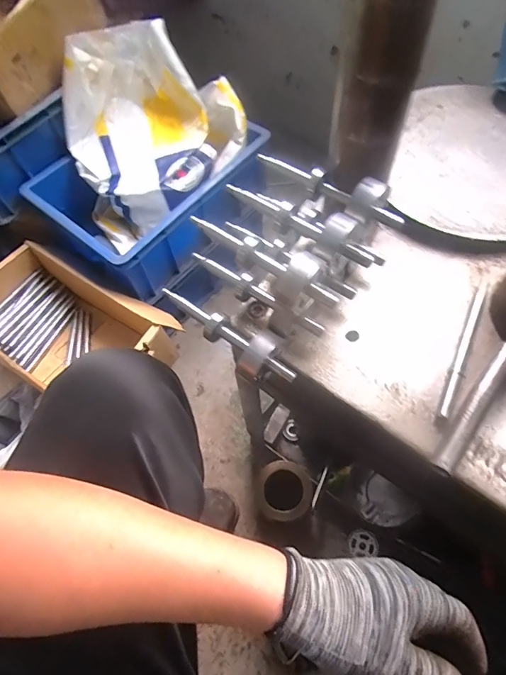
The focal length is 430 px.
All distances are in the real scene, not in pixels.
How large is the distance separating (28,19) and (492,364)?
31.73 inches

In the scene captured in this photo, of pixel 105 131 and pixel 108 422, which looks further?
pixel 105 131

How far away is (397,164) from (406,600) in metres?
0.442

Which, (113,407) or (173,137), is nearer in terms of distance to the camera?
(113,407)

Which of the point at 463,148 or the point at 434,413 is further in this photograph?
the point at 463,148

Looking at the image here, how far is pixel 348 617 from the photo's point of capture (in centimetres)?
28.6

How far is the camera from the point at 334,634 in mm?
282

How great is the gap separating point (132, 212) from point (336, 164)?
52.3 centimetres

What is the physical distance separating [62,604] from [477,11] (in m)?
1.054

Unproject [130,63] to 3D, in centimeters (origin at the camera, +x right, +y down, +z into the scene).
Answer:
(-23.0, -51.6, 81.2)

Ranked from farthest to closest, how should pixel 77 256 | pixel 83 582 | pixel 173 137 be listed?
1. pixel 77 256
2. pixel 173 137
3. pixel 83 582

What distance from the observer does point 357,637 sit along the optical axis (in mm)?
281

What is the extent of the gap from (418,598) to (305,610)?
82 mm

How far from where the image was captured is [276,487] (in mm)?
664

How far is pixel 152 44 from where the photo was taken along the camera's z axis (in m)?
0.791

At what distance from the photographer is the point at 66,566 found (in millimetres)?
284

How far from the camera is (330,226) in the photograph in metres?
0.366

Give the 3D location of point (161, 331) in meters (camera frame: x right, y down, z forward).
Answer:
(-0.149, -0.010, 0.706)

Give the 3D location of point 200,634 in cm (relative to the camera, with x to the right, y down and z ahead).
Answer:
(-8.4, 48.2, 69.8)

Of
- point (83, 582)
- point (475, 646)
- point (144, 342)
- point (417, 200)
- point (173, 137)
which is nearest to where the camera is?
point (83, 582)

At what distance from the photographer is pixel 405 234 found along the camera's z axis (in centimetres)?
48.2

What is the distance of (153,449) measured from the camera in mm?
368

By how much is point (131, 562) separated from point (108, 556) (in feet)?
0.052
